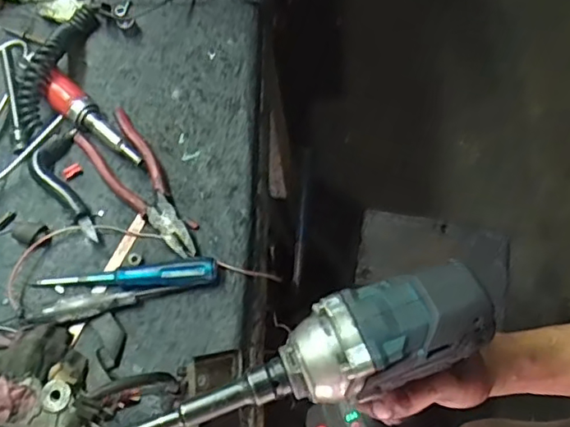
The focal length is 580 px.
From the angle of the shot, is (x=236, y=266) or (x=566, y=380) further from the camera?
(x=236, y=266)

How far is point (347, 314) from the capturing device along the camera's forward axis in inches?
13.56

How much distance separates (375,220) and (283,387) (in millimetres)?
680

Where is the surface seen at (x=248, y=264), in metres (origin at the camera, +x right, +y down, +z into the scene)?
(-0.040, 0.056, 0.632)

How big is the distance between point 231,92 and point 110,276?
259 millimetres

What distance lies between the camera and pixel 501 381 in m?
0.410

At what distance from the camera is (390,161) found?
174.3 centimetres

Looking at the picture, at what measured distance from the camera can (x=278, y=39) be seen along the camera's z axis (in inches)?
58.77

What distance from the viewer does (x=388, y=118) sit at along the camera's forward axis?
1.659 m

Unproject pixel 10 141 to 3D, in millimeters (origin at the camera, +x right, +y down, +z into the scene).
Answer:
(-318, -83, 668)

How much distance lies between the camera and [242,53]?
0.712 meters

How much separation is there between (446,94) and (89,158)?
1222 millimetres

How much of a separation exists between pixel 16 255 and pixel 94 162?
0.133m

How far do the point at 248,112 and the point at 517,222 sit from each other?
1.011 metres

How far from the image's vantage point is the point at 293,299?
1109 millimetres

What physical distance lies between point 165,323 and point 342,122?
115.5 cm

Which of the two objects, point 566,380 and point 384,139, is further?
point 384,139

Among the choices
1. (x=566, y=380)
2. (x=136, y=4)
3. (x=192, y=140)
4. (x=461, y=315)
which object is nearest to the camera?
(x=461, y=315)

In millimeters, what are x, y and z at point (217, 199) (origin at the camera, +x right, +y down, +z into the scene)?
(-76, -15, 650)

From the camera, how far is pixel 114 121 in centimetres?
68.8

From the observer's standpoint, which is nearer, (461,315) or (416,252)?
(461,315)

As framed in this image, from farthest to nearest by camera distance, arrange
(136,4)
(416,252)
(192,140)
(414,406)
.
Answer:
1. (416,252)
2. (136,4)
3. (192,140)
4. (414,406)

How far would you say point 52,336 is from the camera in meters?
0.574
